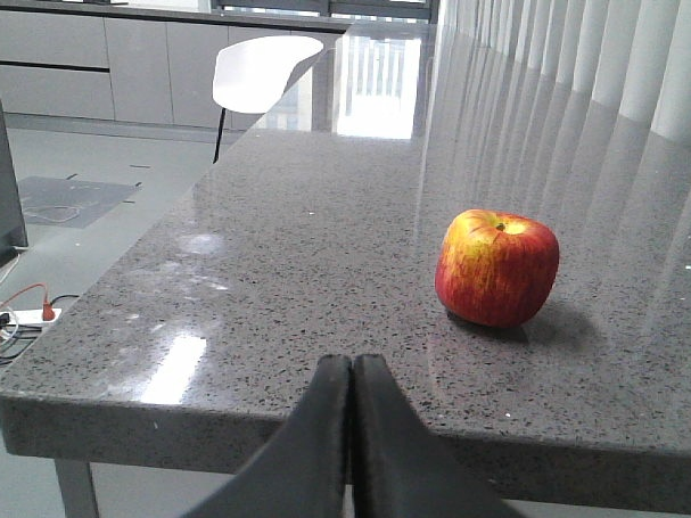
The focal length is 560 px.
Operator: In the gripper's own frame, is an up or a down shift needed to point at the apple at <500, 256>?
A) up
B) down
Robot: B
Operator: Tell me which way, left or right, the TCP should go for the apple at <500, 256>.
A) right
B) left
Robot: A
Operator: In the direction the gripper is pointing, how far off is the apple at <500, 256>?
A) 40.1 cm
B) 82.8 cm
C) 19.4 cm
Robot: C
